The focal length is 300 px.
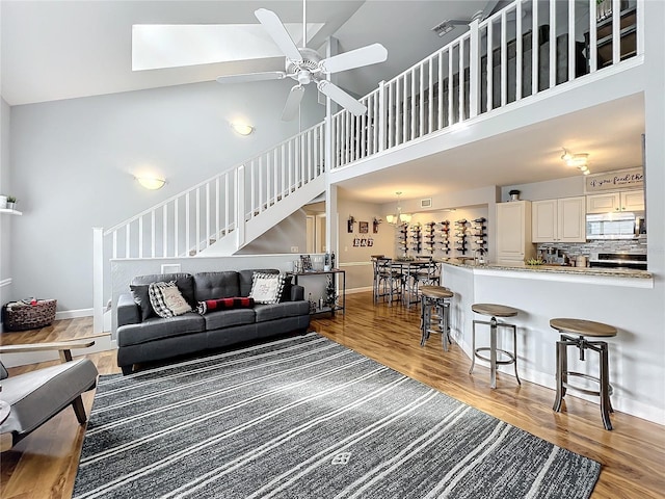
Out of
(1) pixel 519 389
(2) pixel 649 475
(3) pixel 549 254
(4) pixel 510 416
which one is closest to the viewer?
(2) pixel 649 475

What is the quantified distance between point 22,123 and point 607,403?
25.2ft

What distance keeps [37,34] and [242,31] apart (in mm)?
3030

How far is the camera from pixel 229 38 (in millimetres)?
5371

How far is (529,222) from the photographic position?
554 centimetres

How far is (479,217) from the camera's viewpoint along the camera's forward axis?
6684 millimetres

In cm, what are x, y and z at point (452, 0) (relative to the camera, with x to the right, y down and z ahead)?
(194, -402, 485)

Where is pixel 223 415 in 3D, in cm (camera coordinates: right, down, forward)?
(-83, 127, 230)

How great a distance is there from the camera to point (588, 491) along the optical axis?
158cm

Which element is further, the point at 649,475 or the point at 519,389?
the point at 519,389

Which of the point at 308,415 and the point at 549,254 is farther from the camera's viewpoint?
the point at 549,254

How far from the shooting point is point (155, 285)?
360 cm

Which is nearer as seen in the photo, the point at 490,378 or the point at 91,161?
the point at 490,378

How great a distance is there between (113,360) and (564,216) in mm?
6983

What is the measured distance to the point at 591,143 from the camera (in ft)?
11.2

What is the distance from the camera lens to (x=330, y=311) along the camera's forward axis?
552 centimetres

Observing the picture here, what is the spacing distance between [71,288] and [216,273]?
8.81 feet

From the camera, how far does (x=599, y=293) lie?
248 centimetres

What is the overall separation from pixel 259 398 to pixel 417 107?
5106mm

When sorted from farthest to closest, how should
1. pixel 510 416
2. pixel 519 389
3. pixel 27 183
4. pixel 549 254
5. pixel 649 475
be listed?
pixel 549 254 > pixel 27 183 > pixel 519 389 > pixel 510 416 > pixel 649 475

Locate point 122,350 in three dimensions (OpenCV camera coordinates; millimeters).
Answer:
(-2089, 1006, 2980)

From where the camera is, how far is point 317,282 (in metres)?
5.53

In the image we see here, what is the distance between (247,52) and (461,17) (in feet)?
12.6
